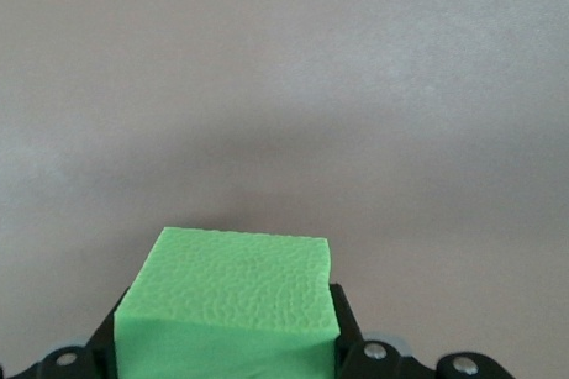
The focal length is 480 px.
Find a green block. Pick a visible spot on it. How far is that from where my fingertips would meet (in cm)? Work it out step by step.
Where the fingertips would meet: at (234, 304), depth ≈ 16.4 cm
Green block: at (226, 322), depth ≈ 12.6 cm
Forward = object depth - fingertip depth = 12.6 - 16.4 = -3.8 cm
Right of the fingertips ≈ 0.0 cm
Down from the fingertips ≈ -0.9 cm
Straight-line distance = √(forward² + right² + down²) = √((-3.8)² + 0.0² + (-0.9)²) = 3.9 cm
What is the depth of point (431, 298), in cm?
31.3
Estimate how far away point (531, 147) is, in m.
0.298
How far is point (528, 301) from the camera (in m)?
0.304
